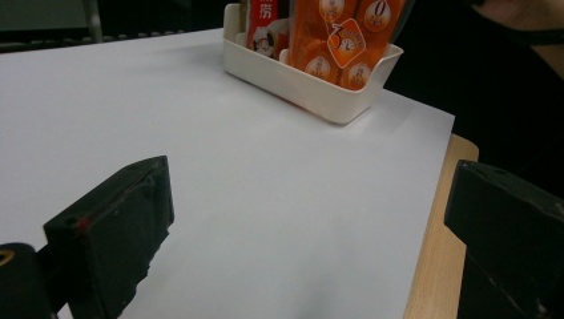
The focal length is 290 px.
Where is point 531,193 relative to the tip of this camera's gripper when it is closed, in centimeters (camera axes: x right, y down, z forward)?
(4.9, 0.0, -4.6)

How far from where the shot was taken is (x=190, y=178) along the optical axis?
0.245m

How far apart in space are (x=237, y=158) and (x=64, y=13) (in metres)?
1.713

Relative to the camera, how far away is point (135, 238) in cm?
6.9

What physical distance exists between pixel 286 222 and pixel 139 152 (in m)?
0.146

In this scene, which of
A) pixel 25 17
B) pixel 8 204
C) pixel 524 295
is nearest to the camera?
pixel 524 295

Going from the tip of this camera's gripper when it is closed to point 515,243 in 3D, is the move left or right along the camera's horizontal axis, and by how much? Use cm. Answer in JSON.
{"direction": "right", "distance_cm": 4.4}

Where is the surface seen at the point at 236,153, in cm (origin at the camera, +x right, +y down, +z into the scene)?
(-4.6, -0.6, 28.6)

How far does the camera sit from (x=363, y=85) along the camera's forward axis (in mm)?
352

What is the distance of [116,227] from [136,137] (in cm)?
23.8

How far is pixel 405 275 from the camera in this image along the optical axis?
21.1 centimetres

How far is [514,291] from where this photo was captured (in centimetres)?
6.6

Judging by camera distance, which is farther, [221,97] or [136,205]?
[221,97]

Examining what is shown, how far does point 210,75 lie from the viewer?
0.426 meters

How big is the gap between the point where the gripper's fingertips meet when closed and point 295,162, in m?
0.182

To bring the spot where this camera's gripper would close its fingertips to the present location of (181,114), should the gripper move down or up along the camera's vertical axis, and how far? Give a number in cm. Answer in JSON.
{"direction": "up", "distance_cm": 5.8}

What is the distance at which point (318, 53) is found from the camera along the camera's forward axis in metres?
0.358

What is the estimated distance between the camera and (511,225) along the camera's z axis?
67 millimetres

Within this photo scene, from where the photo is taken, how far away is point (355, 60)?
34.7 centimetres

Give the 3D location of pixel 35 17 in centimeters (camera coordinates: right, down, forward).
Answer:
(-116.6, -67.1, 135.6)

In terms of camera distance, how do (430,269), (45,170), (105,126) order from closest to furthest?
(45,170), (430,269), (105,126)

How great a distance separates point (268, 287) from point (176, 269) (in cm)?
5.8

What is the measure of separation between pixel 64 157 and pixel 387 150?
32.9 cm

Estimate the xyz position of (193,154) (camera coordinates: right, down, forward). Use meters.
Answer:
(-0.083, -0.005, 0.271)

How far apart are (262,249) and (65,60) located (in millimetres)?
365

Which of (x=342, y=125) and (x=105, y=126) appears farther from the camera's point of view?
(x=342, y=125)

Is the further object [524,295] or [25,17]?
[25,17]
